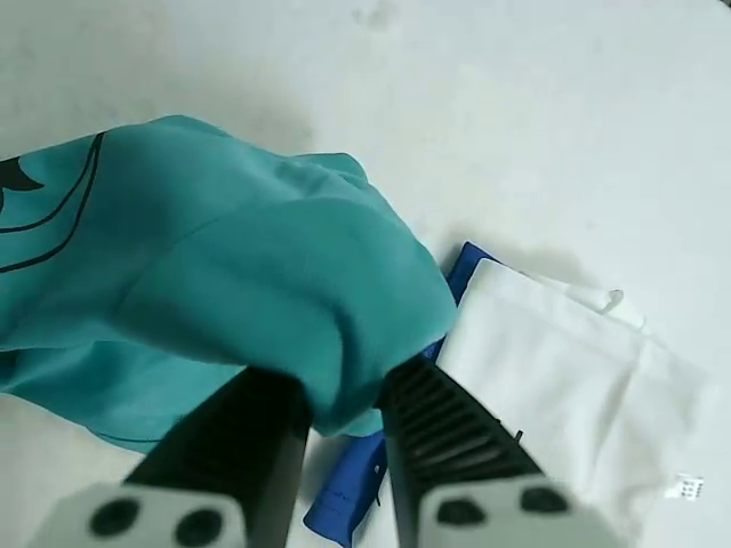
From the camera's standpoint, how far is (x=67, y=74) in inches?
9.49

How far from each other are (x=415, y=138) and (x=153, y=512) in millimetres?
241

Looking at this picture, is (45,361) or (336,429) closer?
(336,429)

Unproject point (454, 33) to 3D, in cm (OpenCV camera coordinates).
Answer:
(4.2, -13.3, 28.6)

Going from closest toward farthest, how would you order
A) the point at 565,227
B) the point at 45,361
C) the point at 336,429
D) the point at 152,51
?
the point at 336,429
the point at 45,361
the point at 152,51
the point at 565,227

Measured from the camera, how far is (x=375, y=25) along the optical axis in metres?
0.28

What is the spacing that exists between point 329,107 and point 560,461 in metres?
0.22

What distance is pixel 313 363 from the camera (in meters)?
0.12

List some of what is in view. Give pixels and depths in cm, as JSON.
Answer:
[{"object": "blue shirt", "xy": [355, 485], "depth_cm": 25.2}, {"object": "teal shirt", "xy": [230, 297], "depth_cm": 12.5}, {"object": "white shirt", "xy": [560, 378], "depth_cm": 26.2}]

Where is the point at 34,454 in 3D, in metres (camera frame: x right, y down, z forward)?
(-0.160, 0.084, 0.239)

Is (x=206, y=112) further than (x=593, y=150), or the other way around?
(x=593, y=150)

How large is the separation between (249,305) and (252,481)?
48 mm

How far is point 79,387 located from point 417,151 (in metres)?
0.20

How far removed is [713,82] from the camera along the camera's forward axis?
328 millimetres

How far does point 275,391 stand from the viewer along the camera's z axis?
113 millimetres

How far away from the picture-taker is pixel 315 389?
120 mm

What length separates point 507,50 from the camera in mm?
294

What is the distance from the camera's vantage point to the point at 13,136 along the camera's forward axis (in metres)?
0.23
